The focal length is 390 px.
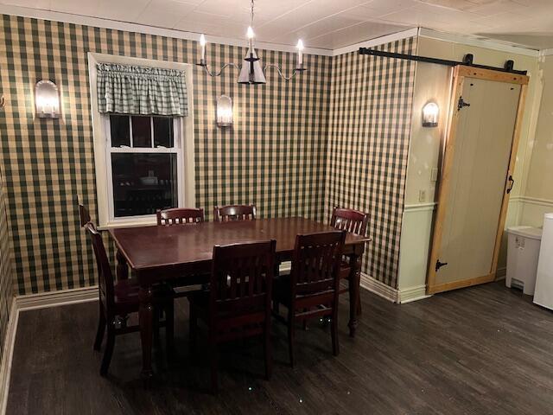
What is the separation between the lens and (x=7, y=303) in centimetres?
289

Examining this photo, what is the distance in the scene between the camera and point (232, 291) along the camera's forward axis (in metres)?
2.35

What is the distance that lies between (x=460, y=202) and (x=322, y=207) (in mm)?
1565

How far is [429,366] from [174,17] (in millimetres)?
3368

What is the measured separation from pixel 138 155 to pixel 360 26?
2390 millimetres

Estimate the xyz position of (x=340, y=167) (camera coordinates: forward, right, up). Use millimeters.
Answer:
(4488, 731, 462)

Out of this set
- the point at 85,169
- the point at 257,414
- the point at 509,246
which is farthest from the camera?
the point at 509,246

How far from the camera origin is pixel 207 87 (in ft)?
12.8

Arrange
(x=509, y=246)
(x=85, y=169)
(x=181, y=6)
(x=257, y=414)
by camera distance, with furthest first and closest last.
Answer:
(x=509, y=246) → (x=85, y=169) → (x=181, y=6) → (x=257, y=414)

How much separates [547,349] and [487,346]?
1.49 feet

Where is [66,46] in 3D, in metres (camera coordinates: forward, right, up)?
(3.28, -1.76, 1.36)

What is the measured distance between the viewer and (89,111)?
11.3ft

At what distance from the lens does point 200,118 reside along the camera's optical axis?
392 cm

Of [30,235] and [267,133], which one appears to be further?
[267,133]

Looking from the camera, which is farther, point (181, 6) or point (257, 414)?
point (181, 6)

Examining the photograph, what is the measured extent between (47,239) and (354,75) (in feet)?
11.2

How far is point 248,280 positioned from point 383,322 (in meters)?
1.58

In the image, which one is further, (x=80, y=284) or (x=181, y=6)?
(x=80, y=284)

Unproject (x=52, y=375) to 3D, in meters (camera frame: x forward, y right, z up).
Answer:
(2.53, -1.45, -1.09)

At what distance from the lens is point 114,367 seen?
2.63 m

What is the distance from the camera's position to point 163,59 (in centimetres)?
365

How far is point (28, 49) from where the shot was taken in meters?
3.17

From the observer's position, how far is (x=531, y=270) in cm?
401
